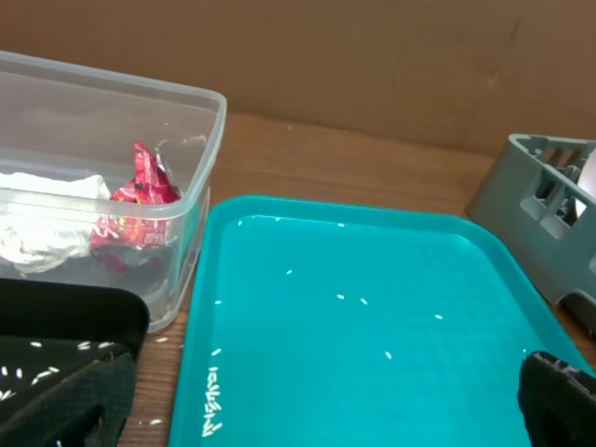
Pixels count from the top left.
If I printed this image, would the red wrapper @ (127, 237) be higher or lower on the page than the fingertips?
higher
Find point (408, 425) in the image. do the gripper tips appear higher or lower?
higher
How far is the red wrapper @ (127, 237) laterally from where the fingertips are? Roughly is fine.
0.11 meters left
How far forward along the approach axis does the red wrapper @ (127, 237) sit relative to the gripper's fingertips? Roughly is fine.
0.13 meters
